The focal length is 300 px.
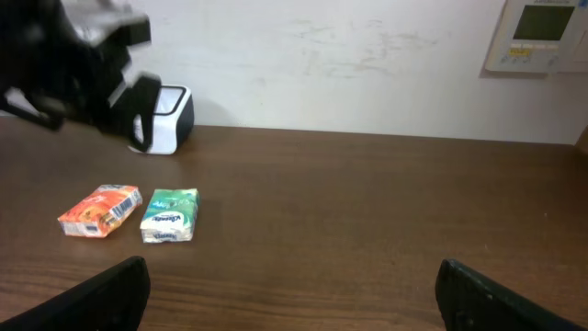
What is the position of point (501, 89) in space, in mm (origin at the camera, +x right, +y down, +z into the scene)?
(410, -146, 578)

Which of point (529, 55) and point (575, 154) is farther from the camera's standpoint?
point (575, 154)

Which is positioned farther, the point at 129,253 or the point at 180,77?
the point at 180,77

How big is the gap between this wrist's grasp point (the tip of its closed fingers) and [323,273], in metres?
0.229

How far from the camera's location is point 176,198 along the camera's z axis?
0.360 metres

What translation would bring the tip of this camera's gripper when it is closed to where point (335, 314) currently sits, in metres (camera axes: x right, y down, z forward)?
(0.040, 0.101, 0.172)

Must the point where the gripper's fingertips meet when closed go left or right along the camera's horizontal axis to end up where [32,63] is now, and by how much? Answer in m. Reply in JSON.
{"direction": "left", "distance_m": 0.169}

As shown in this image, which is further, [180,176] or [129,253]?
[180,176]

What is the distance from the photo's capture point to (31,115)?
0.274m

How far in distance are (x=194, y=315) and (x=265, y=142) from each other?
1.177ft

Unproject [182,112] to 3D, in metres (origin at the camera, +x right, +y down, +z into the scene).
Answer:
(-0.190, -0.090, 0.520)

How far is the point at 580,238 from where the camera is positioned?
1.210ft

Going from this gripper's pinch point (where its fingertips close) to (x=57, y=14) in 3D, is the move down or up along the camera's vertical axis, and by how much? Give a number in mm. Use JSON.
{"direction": "up", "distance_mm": 135}

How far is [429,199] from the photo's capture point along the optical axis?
430 mm

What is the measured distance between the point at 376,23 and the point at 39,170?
60.9 centimetres

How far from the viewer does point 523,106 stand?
0.591m

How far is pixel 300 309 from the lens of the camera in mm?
271

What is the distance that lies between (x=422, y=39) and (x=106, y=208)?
1.859ft

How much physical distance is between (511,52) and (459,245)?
40.9cm

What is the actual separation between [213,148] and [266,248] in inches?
10.61

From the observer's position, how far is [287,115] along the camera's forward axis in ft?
2.043

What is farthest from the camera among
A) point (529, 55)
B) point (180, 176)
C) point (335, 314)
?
point (529, 55)

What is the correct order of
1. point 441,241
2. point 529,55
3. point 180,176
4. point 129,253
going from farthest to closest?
point 529,55, point 180,176, point 441,241, point 129,253

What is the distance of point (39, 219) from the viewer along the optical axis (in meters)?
0.361

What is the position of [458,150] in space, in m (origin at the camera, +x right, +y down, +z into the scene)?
(0.329, -0.027, 0.583)

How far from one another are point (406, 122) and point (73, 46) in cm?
56.9

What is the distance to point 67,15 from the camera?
0.217 m
